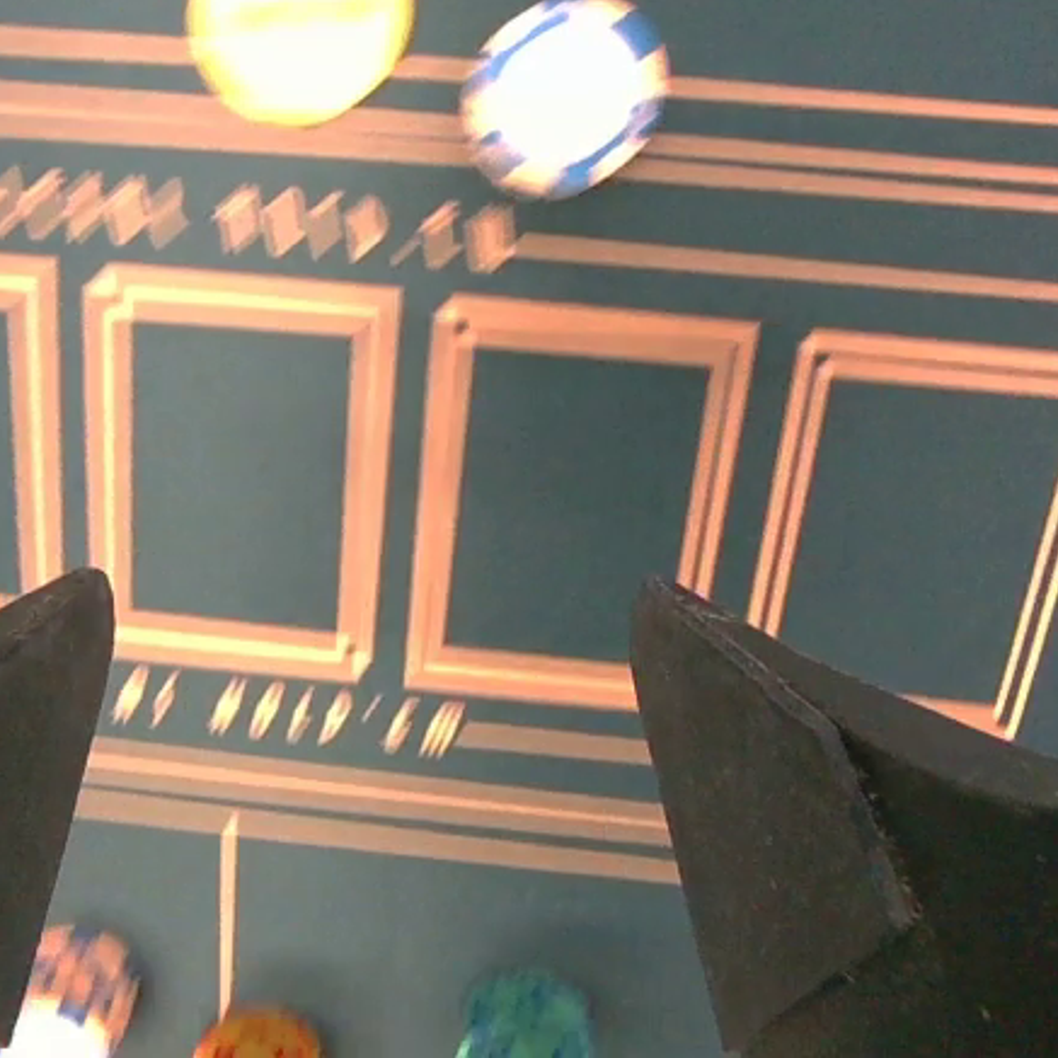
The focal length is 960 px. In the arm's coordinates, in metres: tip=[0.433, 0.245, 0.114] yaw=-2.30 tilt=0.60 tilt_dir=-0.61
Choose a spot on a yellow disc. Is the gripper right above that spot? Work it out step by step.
Yellow disc: pixel (303, 8)
Where the gripper would land: (411, 435)
Offset right in the image ≈ -0.026 m
Offset up in the image ≈ 0.104 m
Image right, in the arm's axes = (cos(yaw), sin(yaw)) = (cos(-2.30), sin(-2.30)) = (-0.666, -0.746)
Image up, in the arm's axes = (-sin(yaw), cos(yaw)) = (0.746, -0.666)
Move = offset right * image right + offset up * image up = -0.026 * (-0.666, -0.746) + 0.104 * (0.746, -0.666) = (0.095, -0.050) m
New position = tip + move = (0.433, 0.245) + (0.095, -0.050) = (0.528, 0.195) m
Distance to move = sqrt(0.095^2 + (-0.050)^2) = 0.107 m
Lined up (within 0.02 m)? 0.107 >= 0.02, so no
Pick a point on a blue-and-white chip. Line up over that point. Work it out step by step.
Blue-and-white chip: pixel (562, 93)
Where the gripper would land: (411, 435)
Offset right in the image ≈ 0.034 m
Offset up in the image ≈ 0.084 m
Image right, in the arm's axes = (cos(yaw), sin(yaw)) = (cos(-2.30), sin(-2.30)) = (-0.666, -0.746)
Image up, in the arm's axes = (-sin(yaw), cos(yaw)) = (0.746, -0.666)
Move = offset right * image right + offset up * image up = 0.034 * (-0.666, -0.746) + 0.084 * (0.746, -0.666) = (0.040, -0.081) m
New position = tip + move = (0.433, 0.245) + (0.040, -0.081) = (0.473, 0.164) m
Distance to move = sqrt(0.040^2 + (-0.081)^2) = 0.090 m
Lined up before moving (within 0.02 m)? 0.090 >= 0.02, so no
